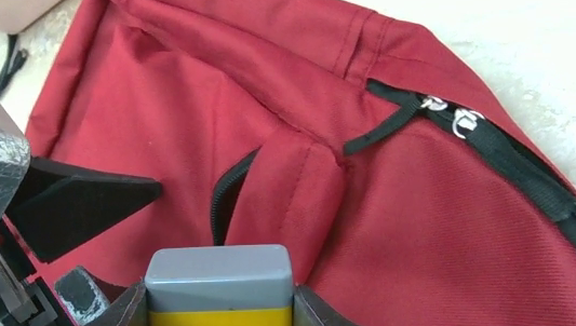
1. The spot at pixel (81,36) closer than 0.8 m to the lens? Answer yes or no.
yes
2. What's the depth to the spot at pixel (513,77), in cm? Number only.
27
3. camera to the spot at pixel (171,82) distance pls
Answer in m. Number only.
0.29
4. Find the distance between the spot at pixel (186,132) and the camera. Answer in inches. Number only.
11
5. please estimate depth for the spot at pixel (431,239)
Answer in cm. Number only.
20
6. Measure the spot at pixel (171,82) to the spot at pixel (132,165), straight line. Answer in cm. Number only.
6
